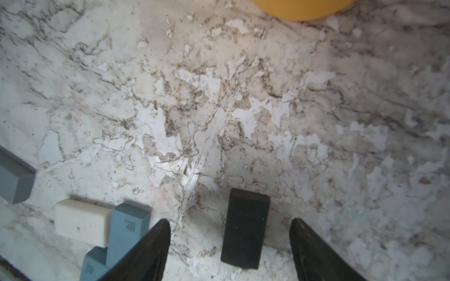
I'm curious how wide the black eraser is. (Unit: mm)

24

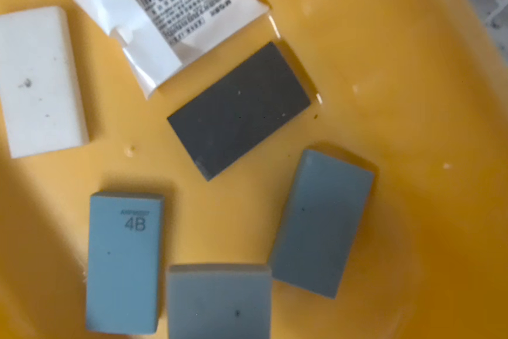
I'm curious how wide the plain blue-grey eraser at pixel (321,223) is. (Unit: mm)

27

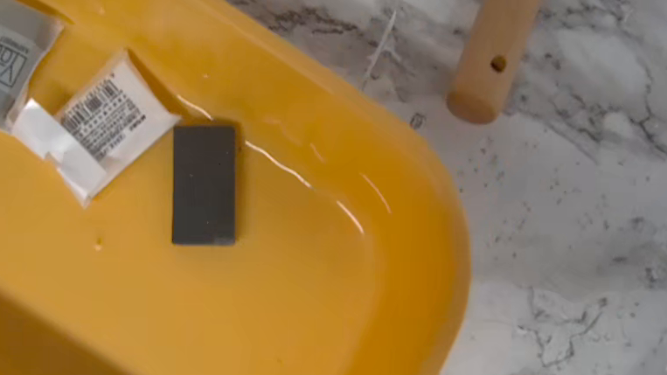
I'm curious how wide the bare dark eraser is. (Unit: mm)

25

